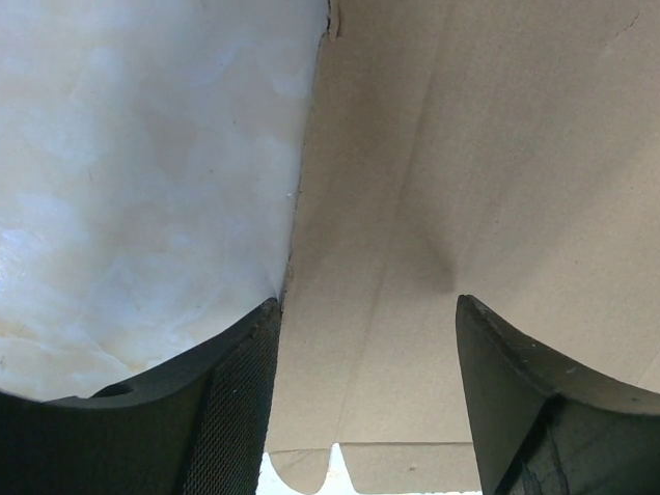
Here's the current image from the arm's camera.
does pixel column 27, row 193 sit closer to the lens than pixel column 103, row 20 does no
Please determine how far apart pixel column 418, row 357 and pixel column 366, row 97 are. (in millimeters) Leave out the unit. 101
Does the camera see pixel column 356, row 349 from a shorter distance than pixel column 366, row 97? no
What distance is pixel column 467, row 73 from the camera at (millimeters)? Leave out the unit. 120
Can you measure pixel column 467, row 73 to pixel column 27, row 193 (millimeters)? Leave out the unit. 125
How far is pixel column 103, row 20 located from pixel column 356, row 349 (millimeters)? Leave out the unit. 126
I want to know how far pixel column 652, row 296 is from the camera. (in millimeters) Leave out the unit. 162
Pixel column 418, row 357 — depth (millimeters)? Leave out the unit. 173
